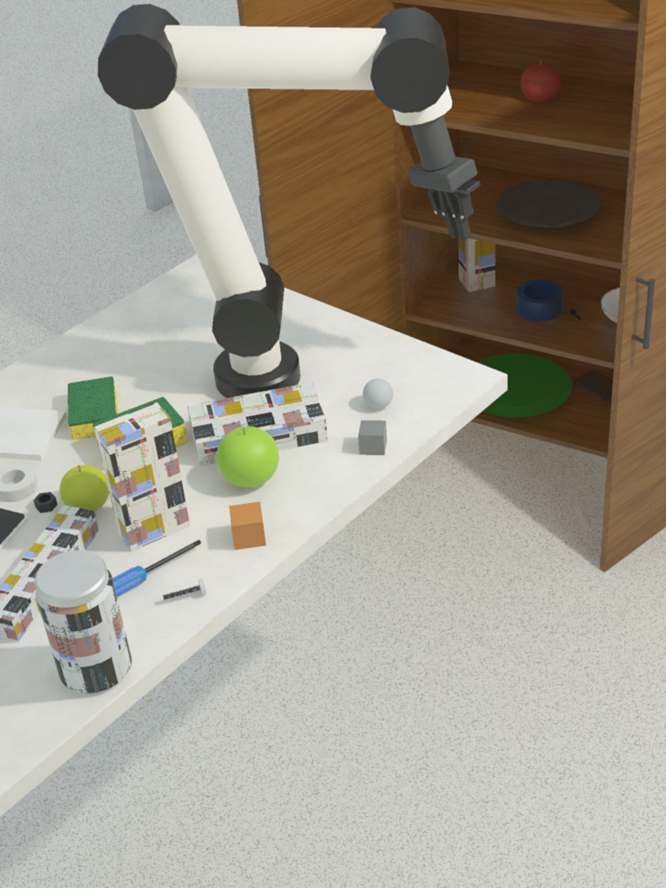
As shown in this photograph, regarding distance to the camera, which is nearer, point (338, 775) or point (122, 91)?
point (122, 91)

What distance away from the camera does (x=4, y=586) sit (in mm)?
1539

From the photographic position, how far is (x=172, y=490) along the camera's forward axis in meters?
1.609

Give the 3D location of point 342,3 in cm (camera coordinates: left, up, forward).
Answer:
(-1.9, 83.8, 247.0)

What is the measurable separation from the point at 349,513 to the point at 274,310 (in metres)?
0.306

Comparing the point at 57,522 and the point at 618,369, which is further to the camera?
the point at 618,369

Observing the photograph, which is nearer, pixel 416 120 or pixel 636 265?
pixel 416 120

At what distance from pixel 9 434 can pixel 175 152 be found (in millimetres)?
474

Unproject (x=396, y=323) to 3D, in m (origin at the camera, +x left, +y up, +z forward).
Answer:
(-0.147, 0.279, 2.996)

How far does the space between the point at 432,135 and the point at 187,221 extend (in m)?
0.338

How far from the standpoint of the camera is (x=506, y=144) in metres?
2.958

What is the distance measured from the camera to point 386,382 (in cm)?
180.7

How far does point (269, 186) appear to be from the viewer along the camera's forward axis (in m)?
2.521

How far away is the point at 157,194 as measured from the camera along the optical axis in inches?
158.72

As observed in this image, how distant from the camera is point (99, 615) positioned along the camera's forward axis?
1.378 m

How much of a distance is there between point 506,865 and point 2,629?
102.9 centimetres

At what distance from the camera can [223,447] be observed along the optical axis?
5.501 ft
